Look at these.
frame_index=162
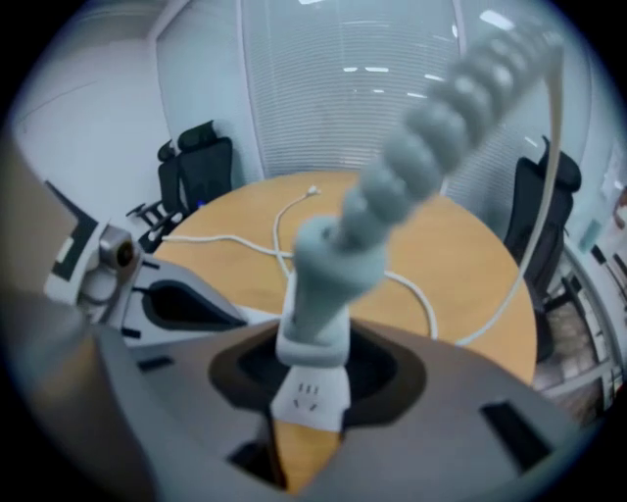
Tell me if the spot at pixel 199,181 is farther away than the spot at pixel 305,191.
yes
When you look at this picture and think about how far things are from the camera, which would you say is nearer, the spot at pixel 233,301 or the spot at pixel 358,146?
The nearer one is the spot at pixel 233,301.
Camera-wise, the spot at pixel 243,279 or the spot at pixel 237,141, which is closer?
Going with the spot at pixel 243,279.
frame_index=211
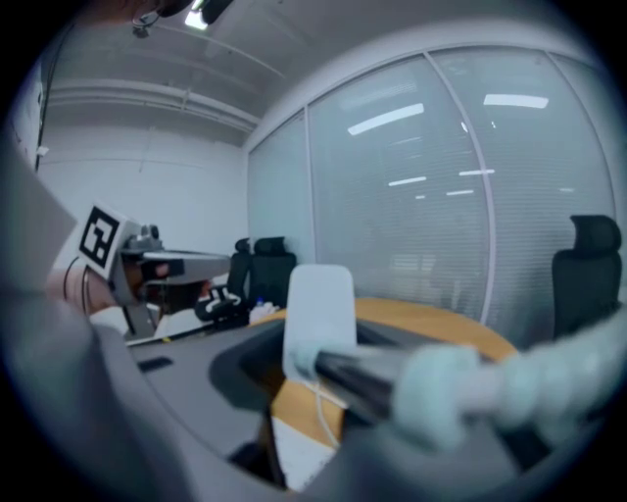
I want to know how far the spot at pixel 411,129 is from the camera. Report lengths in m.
Roughly 0.603 m.
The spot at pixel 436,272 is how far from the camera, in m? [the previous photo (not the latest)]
The spot at pixel 436,272 sits about 0.205 m away.
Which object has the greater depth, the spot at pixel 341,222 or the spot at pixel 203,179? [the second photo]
The spot at pixel 203,179, it's more distant.
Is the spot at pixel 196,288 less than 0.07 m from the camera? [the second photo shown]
no
